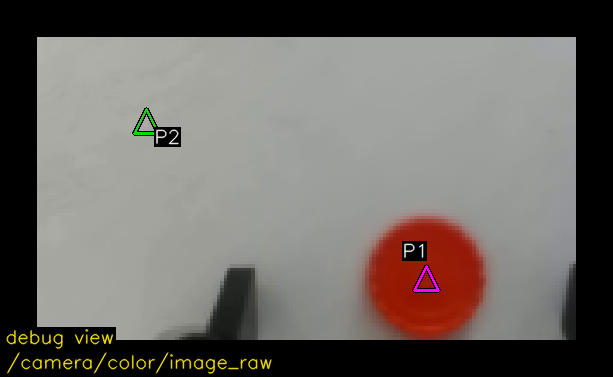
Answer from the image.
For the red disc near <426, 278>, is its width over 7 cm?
no

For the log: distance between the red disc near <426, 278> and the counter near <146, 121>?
approx. 8.8 cm

